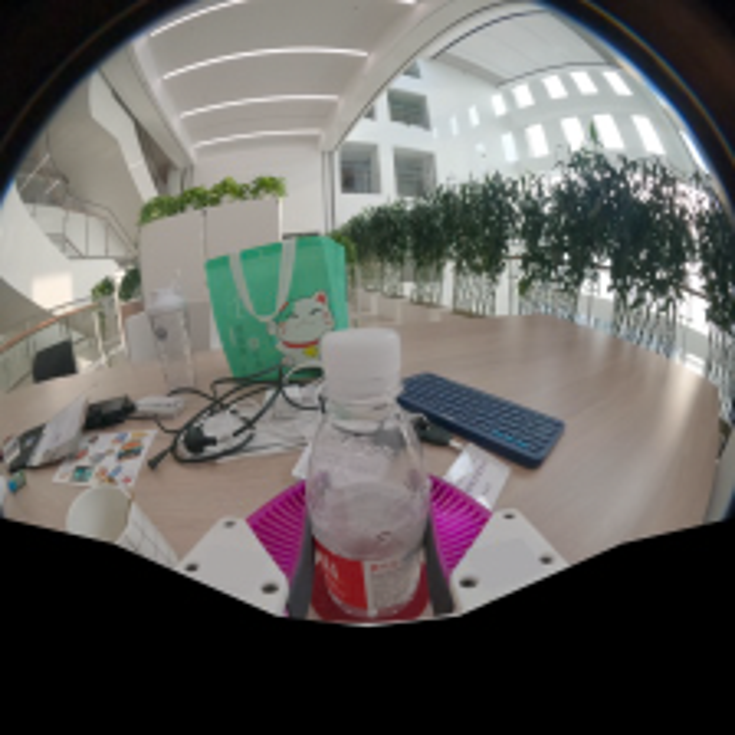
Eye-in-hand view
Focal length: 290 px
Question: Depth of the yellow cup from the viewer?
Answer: Not in this picture

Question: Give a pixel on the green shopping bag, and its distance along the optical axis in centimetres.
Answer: (x=280, y=303), 47.1 cm

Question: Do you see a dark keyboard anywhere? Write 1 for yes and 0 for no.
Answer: 1

